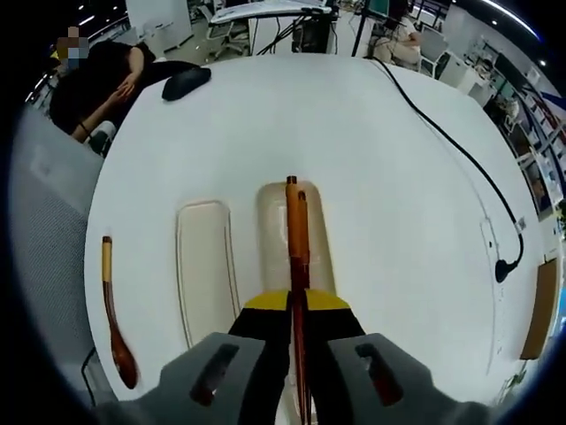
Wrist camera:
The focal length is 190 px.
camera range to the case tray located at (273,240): 15 cm.
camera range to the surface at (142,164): 18 cm.
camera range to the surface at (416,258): 15 cm.
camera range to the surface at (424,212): 17 cm.
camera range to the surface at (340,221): 16 cm.
